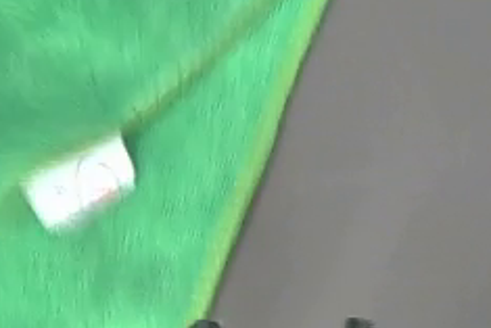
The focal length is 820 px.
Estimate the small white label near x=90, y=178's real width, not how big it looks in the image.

approximately 15 millimetres

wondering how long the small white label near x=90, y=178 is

approximately 28 millimetres

